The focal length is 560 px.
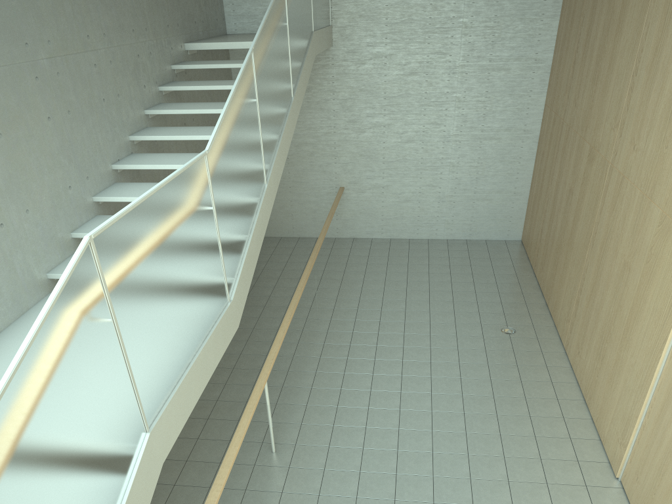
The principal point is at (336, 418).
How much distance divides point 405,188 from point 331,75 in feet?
6.57

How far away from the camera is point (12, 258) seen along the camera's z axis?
4006 millimetres

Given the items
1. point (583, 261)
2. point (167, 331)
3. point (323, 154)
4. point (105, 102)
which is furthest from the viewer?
point (323, 154)

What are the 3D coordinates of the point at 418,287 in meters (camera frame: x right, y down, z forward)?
(1.19, -1.91, 8.08)

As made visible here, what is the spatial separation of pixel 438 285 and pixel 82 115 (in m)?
5.01

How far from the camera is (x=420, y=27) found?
786 centimetres

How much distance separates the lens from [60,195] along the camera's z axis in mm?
4520

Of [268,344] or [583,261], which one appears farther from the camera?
[268,344]

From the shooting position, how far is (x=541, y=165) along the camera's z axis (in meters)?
8.23

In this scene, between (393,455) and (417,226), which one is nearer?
(393,455)

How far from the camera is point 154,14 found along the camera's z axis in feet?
19.5

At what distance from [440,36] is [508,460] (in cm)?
646

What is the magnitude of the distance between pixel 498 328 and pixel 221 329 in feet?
14.0

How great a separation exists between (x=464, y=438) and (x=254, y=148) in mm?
3134

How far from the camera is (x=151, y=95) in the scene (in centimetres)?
598

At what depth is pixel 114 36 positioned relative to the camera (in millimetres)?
5192

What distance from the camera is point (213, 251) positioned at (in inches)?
145

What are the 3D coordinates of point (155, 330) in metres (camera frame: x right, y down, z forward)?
(-0.94, -0.46, 2.89)

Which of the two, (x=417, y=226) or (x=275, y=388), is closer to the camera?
(x=275, y=388)

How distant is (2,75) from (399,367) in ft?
14.2

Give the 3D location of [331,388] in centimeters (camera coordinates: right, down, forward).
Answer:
(-5, -33, 605)

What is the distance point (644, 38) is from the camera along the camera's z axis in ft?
15.4

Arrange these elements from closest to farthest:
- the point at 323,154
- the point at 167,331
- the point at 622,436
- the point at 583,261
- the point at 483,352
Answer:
the point at 167,331 < the point at 622,436 < the point at 583,261 < the point at 483,352 < the point at 323,154
